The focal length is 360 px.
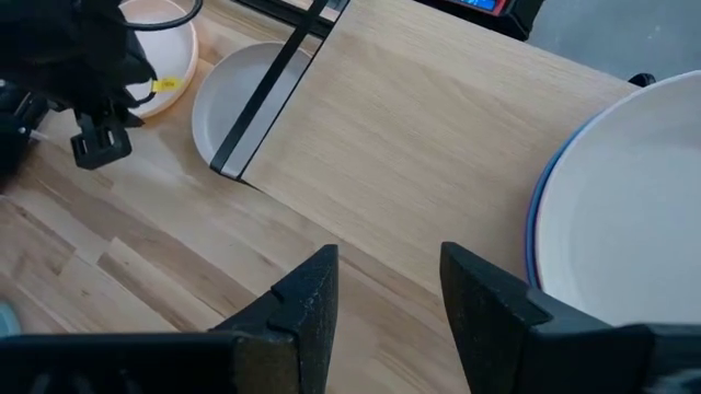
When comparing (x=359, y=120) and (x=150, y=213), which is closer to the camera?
(x=359, y=120)

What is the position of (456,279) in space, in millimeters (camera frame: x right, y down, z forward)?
(25, 21, 90)

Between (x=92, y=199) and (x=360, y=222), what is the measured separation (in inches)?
17.09

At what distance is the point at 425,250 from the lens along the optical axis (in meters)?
0.251

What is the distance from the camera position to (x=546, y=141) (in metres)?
0.249

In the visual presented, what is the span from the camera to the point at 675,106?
201 millimetres

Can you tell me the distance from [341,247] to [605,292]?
261mm

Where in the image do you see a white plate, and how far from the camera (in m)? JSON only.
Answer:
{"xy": [630, 219], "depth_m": 0.215}

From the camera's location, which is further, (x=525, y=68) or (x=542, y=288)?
(x=525, y=68)

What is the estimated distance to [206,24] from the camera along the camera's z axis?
0.507 metres

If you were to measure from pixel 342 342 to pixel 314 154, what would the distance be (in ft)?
0.739

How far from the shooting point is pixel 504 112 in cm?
25.9

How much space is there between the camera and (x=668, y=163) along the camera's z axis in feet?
0.692

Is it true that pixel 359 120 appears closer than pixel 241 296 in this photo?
Yes

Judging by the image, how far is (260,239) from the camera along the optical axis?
1.421ft

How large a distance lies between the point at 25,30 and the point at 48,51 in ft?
0.060

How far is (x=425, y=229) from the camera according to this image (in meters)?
0.254

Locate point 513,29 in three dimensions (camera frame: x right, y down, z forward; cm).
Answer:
(41.4, -44.7, 93.1)
